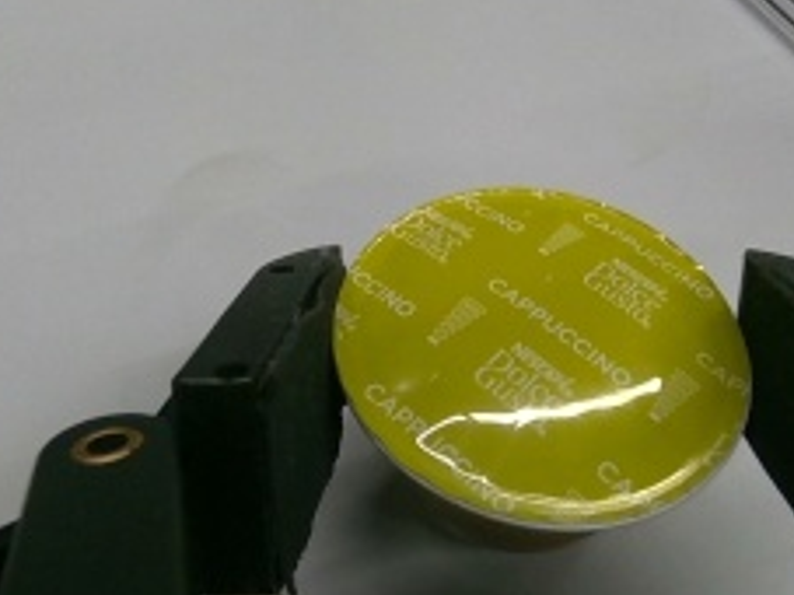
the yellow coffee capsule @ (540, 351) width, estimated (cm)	5.1
